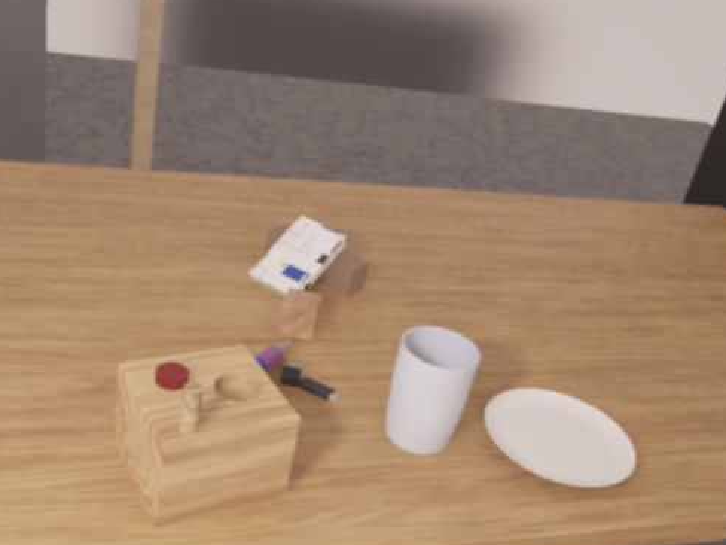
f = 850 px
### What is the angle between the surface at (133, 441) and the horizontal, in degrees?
90°

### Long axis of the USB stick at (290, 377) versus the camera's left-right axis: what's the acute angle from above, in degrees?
85°

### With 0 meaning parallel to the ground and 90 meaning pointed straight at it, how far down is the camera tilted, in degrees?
26°

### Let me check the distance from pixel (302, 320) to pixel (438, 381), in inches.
8 inches

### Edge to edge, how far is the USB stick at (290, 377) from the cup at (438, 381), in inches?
3 inches

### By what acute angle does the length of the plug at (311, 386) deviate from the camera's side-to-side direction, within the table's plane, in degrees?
27°

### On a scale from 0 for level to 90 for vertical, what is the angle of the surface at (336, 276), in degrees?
90°

